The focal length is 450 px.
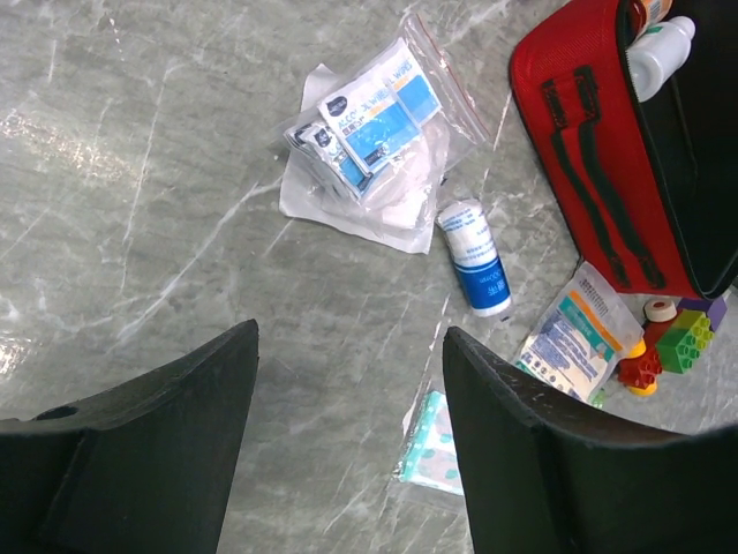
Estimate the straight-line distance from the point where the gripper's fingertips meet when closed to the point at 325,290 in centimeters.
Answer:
14.0

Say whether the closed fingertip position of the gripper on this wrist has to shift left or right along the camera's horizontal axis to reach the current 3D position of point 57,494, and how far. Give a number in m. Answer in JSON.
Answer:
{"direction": "left", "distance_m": 0.033}

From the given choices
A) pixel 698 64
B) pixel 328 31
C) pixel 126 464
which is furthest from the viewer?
pixel 698 64

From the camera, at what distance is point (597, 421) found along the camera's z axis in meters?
0.073

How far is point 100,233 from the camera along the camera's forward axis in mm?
223

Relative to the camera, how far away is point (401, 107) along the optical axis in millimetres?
270

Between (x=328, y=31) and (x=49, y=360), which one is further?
(x=328, y=31)

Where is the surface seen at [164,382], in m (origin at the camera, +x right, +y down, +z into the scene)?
(-0.042, 0.021, 0.093)

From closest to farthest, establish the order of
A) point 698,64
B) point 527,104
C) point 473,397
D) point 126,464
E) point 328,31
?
point 126,464 → point 473,397 → point 328,31 → point 527,104 → point 698,64

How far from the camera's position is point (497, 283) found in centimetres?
31.9

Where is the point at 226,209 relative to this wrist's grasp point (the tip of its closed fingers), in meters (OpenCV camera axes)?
(-0.073, -0.057, 0.104)

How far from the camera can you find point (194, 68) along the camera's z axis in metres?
0.241

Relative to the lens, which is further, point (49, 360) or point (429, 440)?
point (429, 440)

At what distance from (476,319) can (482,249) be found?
0.069m

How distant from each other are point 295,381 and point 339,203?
0.368 ft

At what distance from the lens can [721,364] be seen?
0.576 meters

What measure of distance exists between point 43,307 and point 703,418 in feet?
2.274

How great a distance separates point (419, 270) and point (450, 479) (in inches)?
6.41

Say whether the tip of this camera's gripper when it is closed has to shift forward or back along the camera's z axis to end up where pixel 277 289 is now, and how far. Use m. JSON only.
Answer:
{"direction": "forward", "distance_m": 0.122}

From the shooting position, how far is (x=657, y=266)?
35.5 cm

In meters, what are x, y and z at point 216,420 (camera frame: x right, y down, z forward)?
(-0.037, 0.034, 0.109)

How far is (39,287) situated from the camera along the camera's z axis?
0.695 feet

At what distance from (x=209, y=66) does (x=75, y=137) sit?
0.078m

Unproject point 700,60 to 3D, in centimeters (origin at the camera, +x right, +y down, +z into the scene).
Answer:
(32.4, -21.3, 43.5)

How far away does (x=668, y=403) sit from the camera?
0.513m

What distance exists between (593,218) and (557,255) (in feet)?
0.155

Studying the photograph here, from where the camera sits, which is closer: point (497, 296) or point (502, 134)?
point (497, 296)
